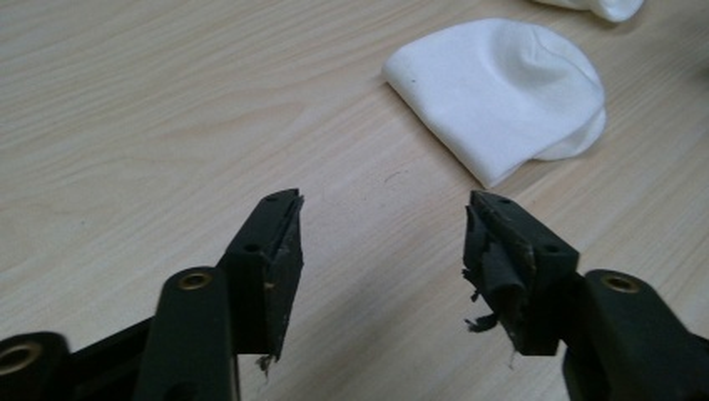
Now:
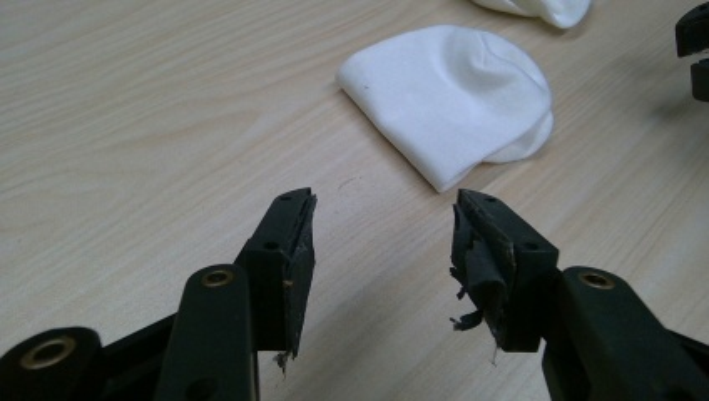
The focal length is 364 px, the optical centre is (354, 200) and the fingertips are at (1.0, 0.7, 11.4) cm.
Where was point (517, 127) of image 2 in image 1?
[568, 124]
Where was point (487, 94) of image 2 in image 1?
[537, 90]
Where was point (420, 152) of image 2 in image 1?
[467, 148]
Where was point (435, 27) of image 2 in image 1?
[483, 20]
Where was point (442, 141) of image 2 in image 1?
[490, 136]
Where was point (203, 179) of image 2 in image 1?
[252, 169]
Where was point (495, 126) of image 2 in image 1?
[545, 122]
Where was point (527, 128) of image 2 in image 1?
[578, 125]
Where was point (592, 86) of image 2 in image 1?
[647, 82]
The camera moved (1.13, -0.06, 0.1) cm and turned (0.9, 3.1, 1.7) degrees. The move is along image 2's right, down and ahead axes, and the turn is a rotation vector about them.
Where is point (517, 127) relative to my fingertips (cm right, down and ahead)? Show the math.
Same point in image 1: (568, 124)
Lens distortion: small
With the camera's turn undone = (568, 124) rotated by (-0.9, -3.1, -1.7) degrees = (540, 126)
Disparity in x = 540 − 517 = 23 px
Pixels from centre = 540 − 354 = 186 px
Depth = (focal length × move right − pixels from centre × move ahead) ÷ disparity = (364 × 1.13 − 186 × 0.1) ÷ 23 = (411.32 − 18.6) ÷ 23 = 392.72 ÷ 23 = 17.1 cm
Right of the camera = (x − centre x) × depth ÷ focal length = (517 − 354) × 17.1 ÷ 364 = 7.7 cm
Down from the camera = (y − centre y) × depth ÷ focal length = (127 − 200) × 17.1 ÷ 364 = -3.4 cm
Offset = (right, down, depth) − fingertips = (7.7, -3.4, 17.1) − (1.0, 0.7, 11.4) = (6.7, -4.1, 5.7) cm
Between the fingers? no
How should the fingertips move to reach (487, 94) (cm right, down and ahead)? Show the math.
Same point in image 1: (537, 90)
Lens distortion: small
With the camera's turn undone = (537, 90) rotated by (-0.9, -3.1, -1.7) degrees = (509, 94)
Disparity in x = 509 − 487 = 22 px
Pixels from centre = 509 − 354 = 155 px
Depth = (focal length × move right − pixels from centre × move ahead) ÷ disparity = (364 × 1.13 − 155 × 0.1) ÷ 22 = (411.32 − 15.5) ÷ 22 = 395.82 ÷ 22 = 18.0 cm
Right of the camera = (x − centre x) × depth ÷ focal length = (487 − 354) × 18.0 ÷ 364 = 6.6 cm
Down from the camera = (y − centre y) × depth ÷ focal length = (94 − 200) × 18.0 ÷ 364 = -5.2 cm
Offset = (right, down, depth) − fingertips = (6.6, -5.2, 18.0) − (1.0, 0.7, 11.4) = (5.6, -5.9, 6.6) cm
Between the fingers? no
